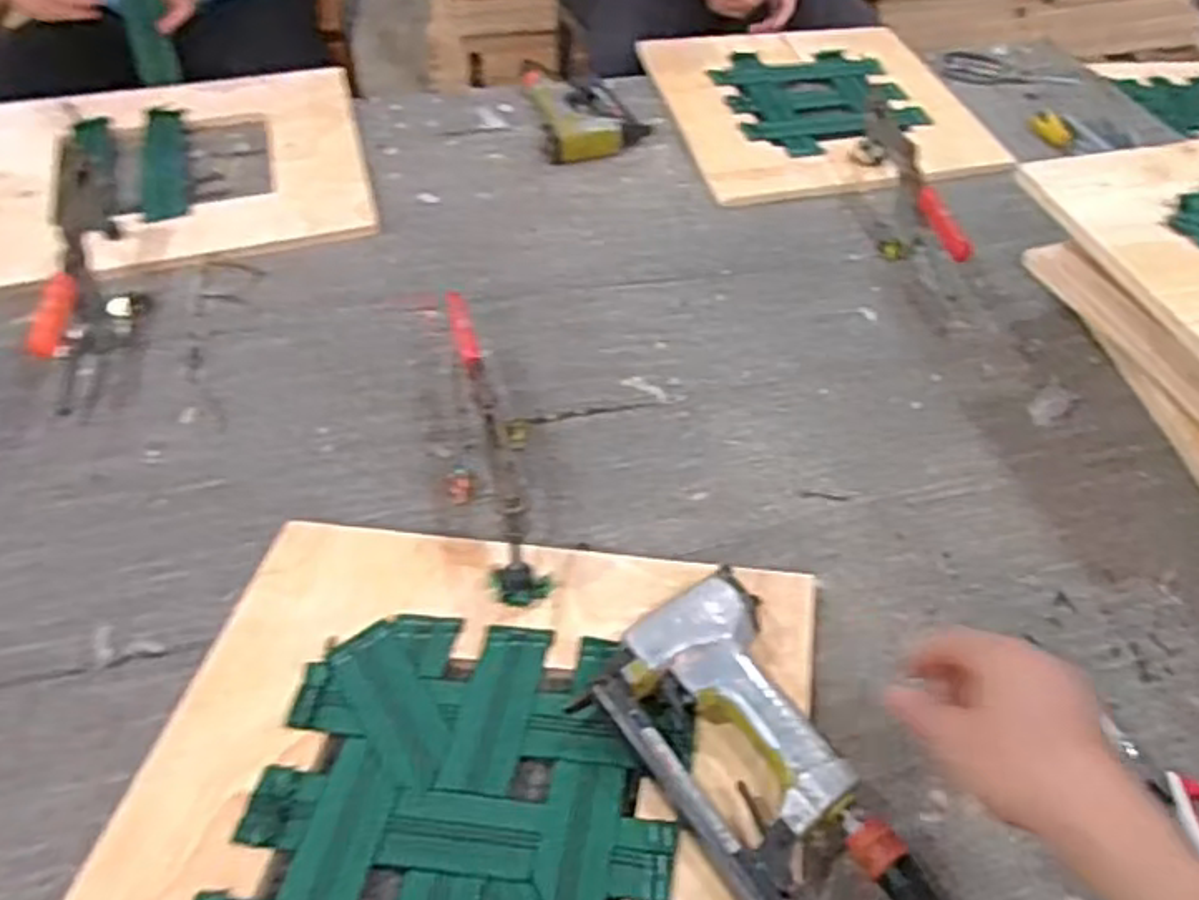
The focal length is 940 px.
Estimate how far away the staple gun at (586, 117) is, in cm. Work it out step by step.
Opposite edges: (539, 125), (648, 125)
Real span ≈ 14.5 cm
Apparent span = 648 - 539 = 109 px
Distance from the camera = focal length · real span / apparent span = 940 · 14.5 / 109 = 125.0 cm
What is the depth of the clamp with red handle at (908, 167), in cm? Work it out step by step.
Opposite edges: (867, 91), (964, 263)
Real span ≈ 22.3 cm
Apparent span = √((964 - 867)² + (263 - 91)²) = 197 px
Distance from the camera = focal length · real span / apparent span = 940 · 22.3 / 197 = 106.4 cm
